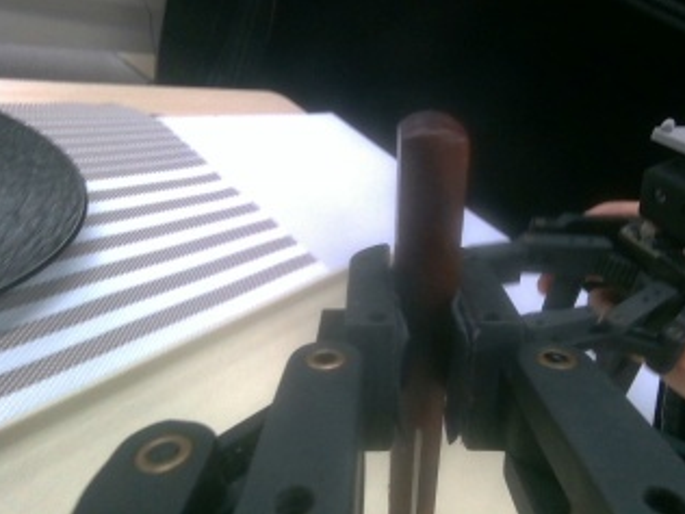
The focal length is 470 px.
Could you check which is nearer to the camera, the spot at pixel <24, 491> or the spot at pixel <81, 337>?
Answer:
The spot at pixel <24, 491>
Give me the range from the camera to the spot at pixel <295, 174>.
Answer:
46.3 cm
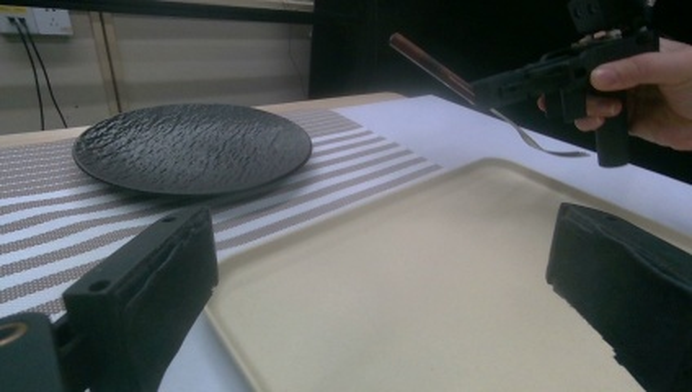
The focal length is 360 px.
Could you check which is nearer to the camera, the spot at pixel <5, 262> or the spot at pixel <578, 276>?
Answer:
The spot at pixel <578, 276>
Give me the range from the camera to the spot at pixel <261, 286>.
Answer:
22.0 cm
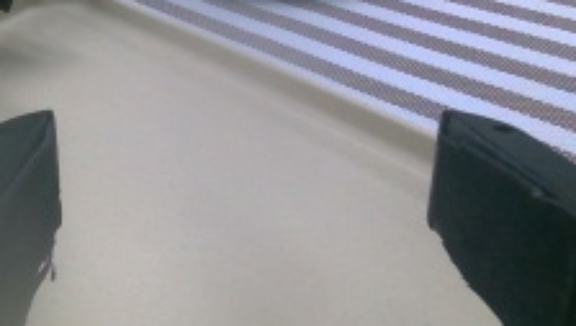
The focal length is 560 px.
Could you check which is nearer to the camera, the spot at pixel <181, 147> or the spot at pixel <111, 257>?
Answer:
The spot at pixel <111, 257>
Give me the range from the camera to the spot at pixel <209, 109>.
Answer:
24.2 cm
